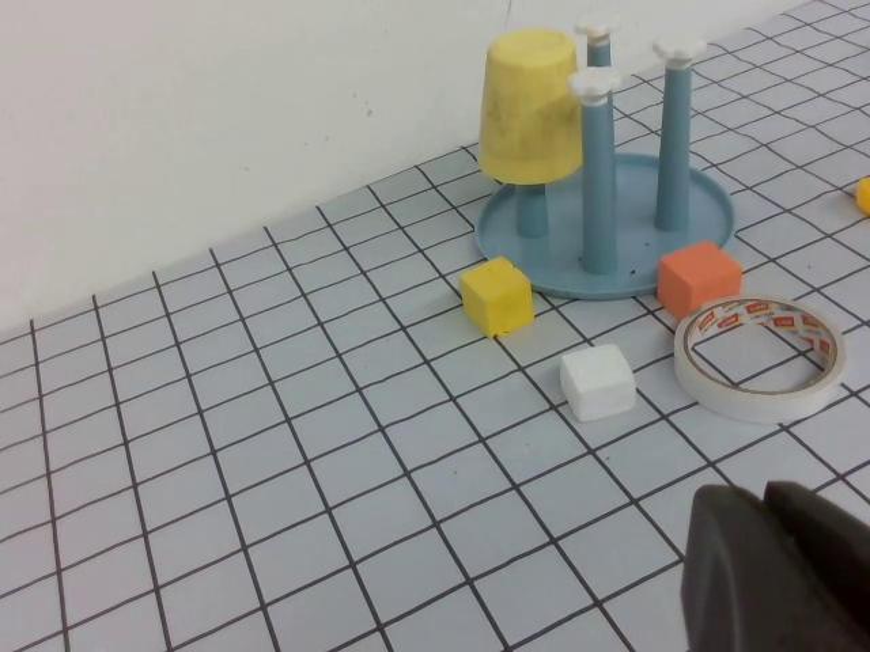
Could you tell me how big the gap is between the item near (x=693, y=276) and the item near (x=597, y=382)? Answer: 7 cm
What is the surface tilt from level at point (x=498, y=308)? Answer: 87 degrees
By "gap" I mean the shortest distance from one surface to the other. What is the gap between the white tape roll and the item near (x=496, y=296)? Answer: 9 cm
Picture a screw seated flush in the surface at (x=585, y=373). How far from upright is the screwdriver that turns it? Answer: 3 degrees
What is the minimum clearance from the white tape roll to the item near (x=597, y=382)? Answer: 3 cm
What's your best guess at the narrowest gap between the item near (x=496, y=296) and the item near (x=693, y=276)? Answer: 8 cm
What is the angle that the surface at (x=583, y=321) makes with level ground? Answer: 0 degrees
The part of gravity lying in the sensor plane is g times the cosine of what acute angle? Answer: 39 degrees
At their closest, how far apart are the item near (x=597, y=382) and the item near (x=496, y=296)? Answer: 7 cm
